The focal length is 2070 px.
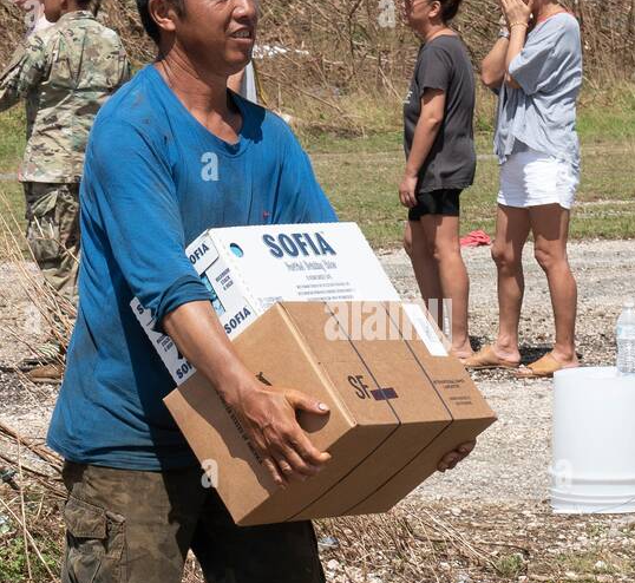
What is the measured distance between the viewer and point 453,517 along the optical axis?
7.44 meters

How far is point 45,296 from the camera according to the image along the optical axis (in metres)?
7.77

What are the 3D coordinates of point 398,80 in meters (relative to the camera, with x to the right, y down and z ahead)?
(1.14, -2.96, 29.19)

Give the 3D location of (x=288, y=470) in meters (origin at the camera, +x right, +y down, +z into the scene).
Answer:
(-0.05, 0.33, 3.80)

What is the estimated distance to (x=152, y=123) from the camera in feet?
13.4

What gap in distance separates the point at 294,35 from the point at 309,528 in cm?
2568

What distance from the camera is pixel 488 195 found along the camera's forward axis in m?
19.4

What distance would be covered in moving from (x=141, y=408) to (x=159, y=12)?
804 mm

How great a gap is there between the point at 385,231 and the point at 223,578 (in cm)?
1261

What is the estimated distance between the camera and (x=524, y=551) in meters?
7.02

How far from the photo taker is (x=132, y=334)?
13.6ft

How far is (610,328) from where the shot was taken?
11981mm

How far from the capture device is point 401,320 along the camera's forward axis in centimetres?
413

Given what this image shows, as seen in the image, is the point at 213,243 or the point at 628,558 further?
the point at 628,558

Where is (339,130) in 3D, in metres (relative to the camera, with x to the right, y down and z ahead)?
(0.29, -2.10, 27.10)

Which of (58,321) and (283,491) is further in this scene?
(58,321)

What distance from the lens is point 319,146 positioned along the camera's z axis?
25626mm

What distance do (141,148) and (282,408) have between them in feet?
2.08

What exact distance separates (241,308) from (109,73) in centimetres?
615

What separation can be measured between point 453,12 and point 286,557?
21.6 ft

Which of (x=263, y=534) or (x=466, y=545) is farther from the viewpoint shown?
(x=466, y=545)
